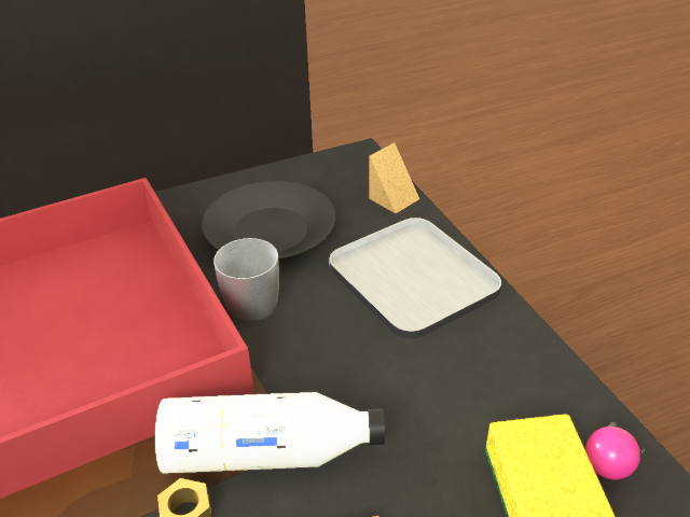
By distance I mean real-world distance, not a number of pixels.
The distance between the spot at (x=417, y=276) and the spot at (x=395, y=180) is 0.156 m.
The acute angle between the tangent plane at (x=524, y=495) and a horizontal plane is 0°.
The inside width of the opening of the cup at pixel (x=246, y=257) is 0.063 m.
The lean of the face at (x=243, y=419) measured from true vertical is 72°.
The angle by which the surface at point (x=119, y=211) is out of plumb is 0°.
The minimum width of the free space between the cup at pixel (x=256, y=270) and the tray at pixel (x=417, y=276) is 0.069 m.
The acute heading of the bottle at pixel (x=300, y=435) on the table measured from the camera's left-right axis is 2°.
